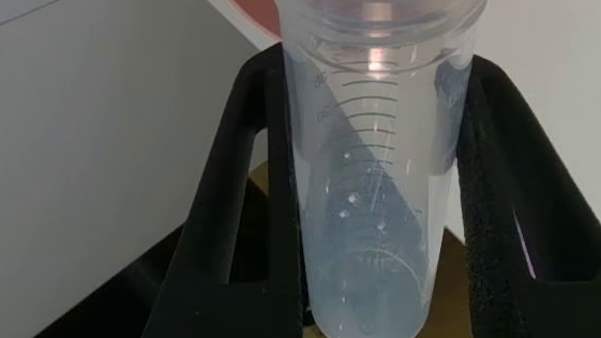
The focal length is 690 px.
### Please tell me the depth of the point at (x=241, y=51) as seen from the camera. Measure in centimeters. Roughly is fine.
Close to 66 cm.

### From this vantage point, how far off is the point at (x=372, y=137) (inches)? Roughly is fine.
That's 4 in.

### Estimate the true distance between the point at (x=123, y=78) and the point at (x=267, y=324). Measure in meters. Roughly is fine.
That's roughly 0.48 m.

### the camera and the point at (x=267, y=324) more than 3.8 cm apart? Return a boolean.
true

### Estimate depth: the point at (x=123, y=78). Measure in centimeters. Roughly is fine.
54 cm, roughly.

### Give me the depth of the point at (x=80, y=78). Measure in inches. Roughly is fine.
Looks like 19 in.

